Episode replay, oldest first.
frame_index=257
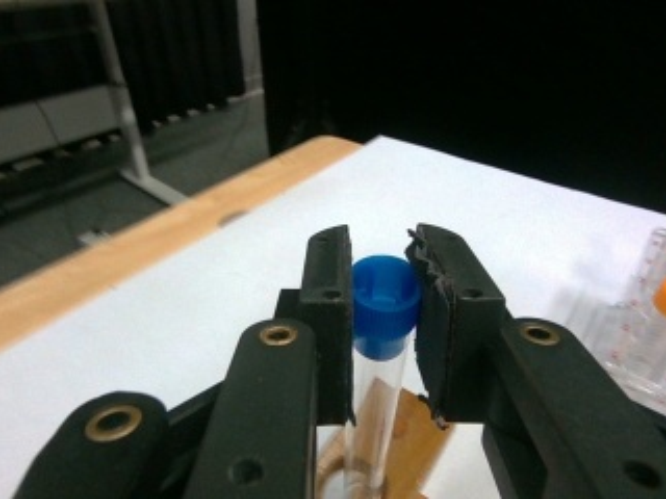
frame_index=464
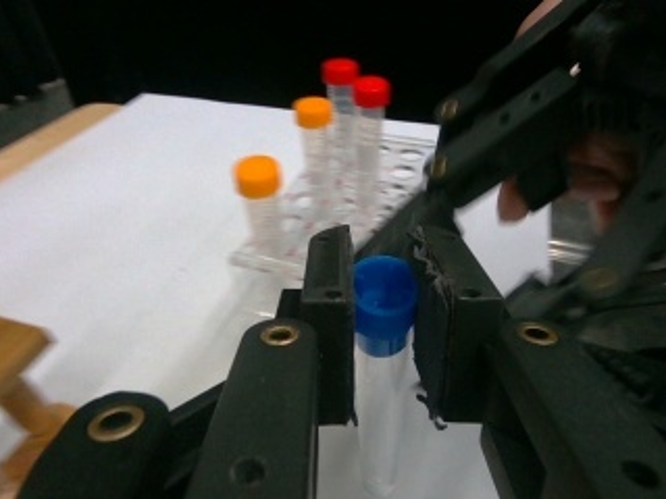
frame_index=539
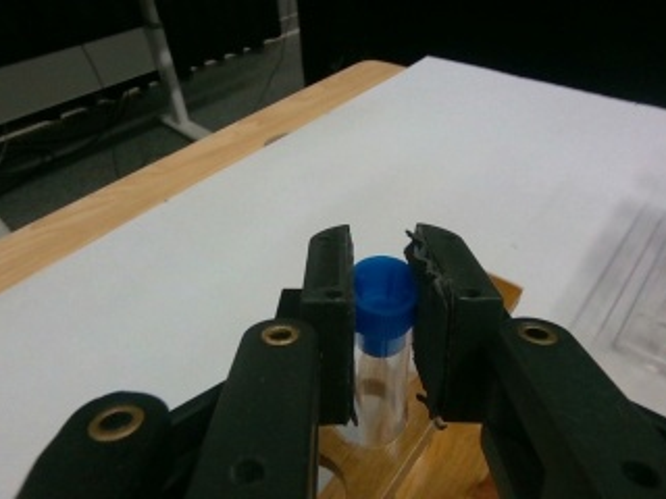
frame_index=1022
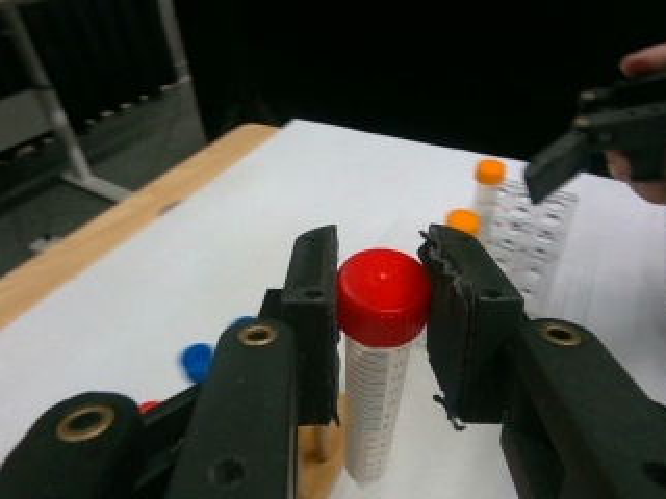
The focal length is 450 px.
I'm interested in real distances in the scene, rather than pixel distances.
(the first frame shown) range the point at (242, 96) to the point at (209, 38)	16 inches
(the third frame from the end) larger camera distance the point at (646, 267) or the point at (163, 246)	the point at (163, 246)
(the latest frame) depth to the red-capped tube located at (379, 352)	4 inches
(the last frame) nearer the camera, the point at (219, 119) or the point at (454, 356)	the point at (454, 356)
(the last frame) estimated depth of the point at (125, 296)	16 inches
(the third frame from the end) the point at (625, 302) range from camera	4 inches
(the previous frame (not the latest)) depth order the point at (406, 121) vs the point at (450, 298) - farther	the point at (406, 121)
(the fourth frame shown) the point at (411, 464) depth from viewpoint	11 inches
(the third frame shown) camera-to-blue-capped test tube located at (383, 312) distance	4 inches
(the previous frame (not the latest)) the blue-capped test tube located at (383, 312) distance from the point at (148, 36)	71 inches
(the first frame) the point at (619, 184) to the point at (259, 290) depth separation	21 inches
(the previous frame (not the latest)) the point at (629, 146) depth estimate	16 inches
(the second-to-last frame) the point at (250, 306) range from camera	11 inches
